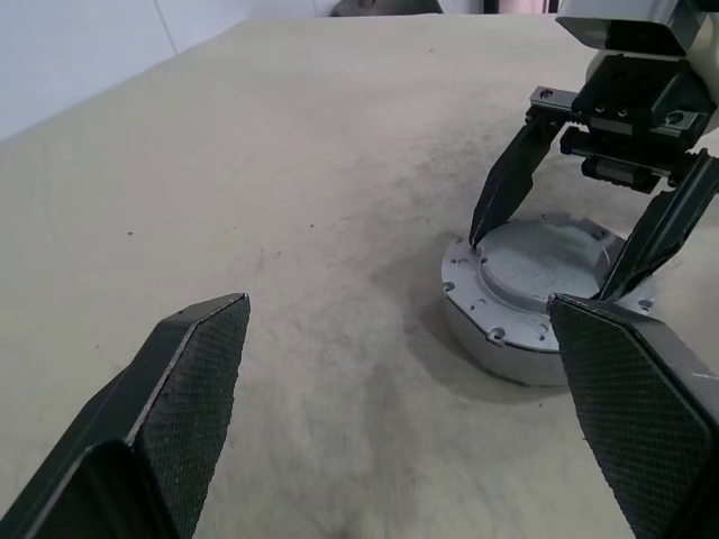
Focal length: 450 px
(1) What depth would a depth sensor at the camera report for the lid located at (538, 270)?
Solution: 7.7 inches.
(2) how far away is the lid located at (538, 270) from pixel (389, 182)
Solution: 6.4 inches.
(3) Which is more close to camera, pixel (531, 514) or pixel (603, 319)?
Solution: Pixel (603, 319).
(4) Who is nearer to the camera, pixel (183, 492) or pixel (379, 162)?
Solution: Pixel (183, 492).
(5) Tell me how far it is between pixel (356, 281) and pixel (379, 162).
Solution: 5.3 inches.
(6) Work out how far pixel (409, 163) is from pixel (183, 492).
Solution: 12.3 inches.
(7) Between pixel (603, 319) and pixel (531, 514), how far is it?
Solution: 4.8 inches.
